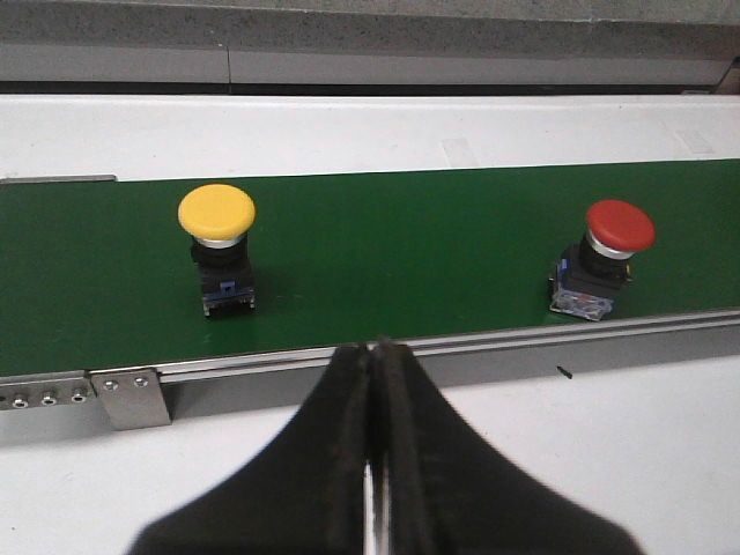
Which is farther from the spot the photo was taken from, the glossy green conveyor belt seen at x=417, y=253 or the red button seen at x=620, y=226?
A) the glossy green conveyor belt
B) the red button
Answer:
A
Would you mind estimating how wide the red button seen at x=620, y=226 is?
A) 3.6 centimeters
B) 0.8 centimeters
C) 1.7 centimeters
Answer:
A
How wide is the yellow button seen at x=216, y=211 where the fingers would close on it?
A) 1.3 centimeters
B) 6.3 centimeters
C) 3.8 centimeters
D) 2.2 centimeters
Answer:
C
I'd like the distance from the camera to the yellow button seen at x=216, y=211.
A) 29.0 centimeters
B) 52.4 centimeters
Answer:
A
